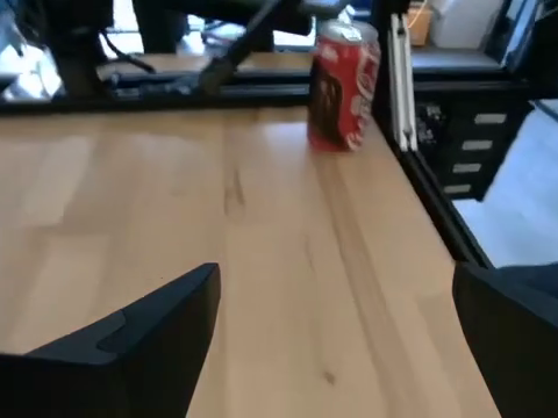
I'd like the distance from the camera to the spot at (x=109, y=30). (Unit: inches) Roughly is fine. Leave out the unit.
18
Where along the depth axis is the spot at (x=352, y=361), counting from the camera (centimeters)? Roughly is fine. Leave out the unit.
25
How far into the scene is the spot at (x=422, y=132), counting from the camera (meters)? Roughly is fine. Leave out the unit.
0.55
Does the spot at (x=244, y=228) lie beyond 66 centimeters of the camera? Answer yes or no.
No
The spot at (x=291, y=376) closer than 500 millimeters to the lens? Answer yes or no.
Yes
